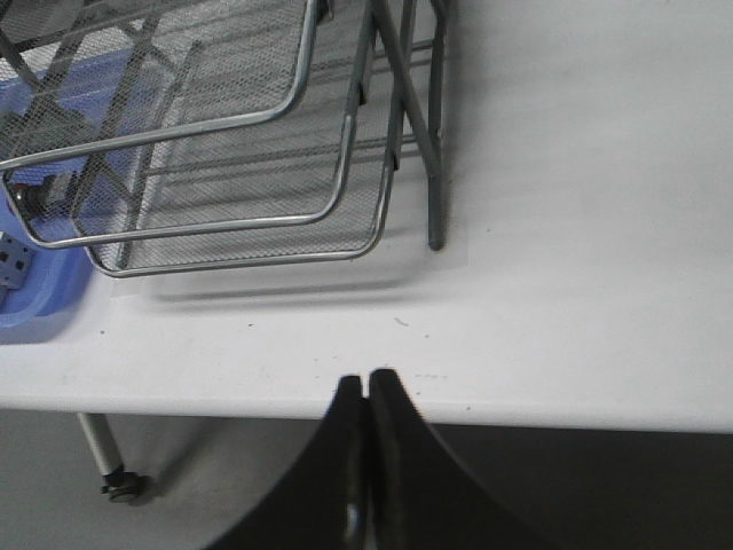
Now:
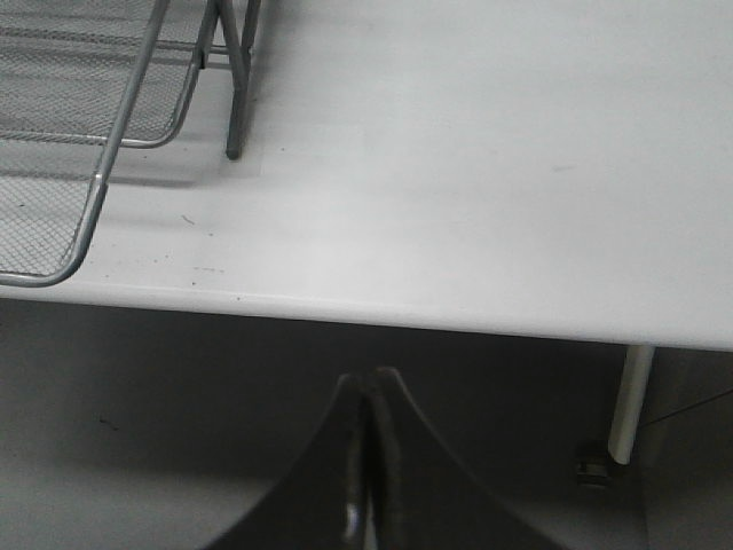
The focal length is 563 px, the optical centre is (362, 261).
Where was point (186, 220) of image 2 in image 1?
[399, 323]
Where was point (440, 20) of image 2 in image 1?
[650, 46]
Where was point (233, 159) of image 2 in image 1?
[437, 250]
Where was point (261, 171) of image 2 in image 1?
[469, 258]
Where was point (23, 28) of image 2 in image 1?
[232, 157]
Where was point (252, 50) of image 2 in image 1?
[440, 133]
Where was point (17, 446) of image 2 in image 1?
hidden
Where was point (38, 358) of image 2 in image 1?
[273, 432]
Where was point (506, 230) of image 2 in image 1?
out of view
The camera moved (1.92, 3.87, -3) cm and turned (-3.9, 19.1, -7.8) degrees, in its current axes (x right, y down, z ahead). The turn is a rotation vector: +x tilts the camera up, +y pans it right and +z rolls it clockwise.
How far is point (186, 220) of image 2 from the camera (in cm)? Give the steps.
Same point in image 1: (399, 323)
Lens distortion: small
Corrected for the turn = (399, 323) rotated by (3.9, -19.1, 7.8) degrees = (202, 277)
Parallax in y = 277 - 220 = 57 px
Pixels from centre = 277 - 261 = 16 px
Depth = (focal length × move down - pixels from centre × move ahead) / parallax = (563 × 3.87 - 16 × (-3)) / 57 = (2178.81 - (-48)) / 57 = 2226.81 / 57 = 39.1 cm
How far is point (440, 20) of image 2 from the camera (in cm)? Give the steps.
Same point in image 1: (650, 46)
Lens distortion: small
Corrected for the turn = (650, 46) rotated by (3.9, -19.1, 7.8) degrees = (471, 53)
Parallax in y = 53 - 20 = 33 px
Pixels from centre = 53 - 261 = -208 px
Depth = (focal length × move down - pixels from centre × move ahead) / parallax = (563 × 3.87 - (-208) × (-3)) / 33 = (2178.81 - 624) / 33 = 1554.81 / 33 = 47.1 cm
